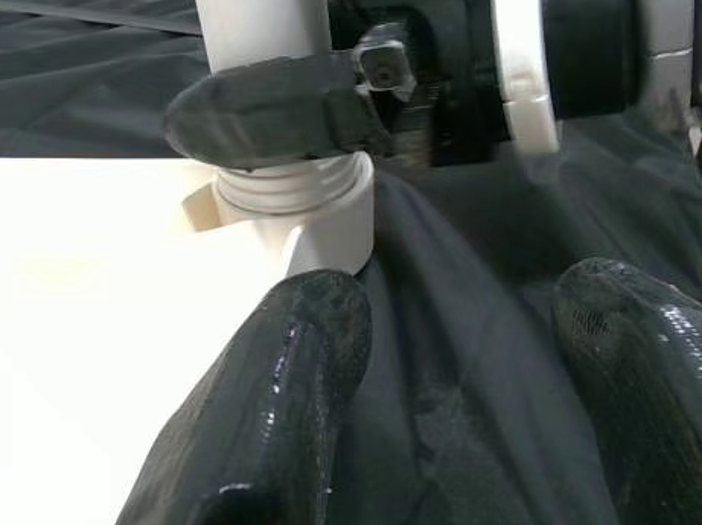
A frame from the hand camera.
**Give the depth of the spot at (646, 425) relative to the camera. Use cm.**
6.5 centimeters

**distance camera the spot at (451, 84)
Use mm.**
140 millimeters

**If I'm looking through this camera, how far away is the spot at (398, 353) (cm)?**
17.6 centimeters

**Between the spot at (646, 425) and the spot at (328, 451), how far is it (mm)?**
36 millimeters

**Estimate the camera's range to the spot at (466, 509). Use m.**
0.138 meters

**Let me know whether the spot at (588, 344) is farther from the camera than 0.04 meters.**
yes

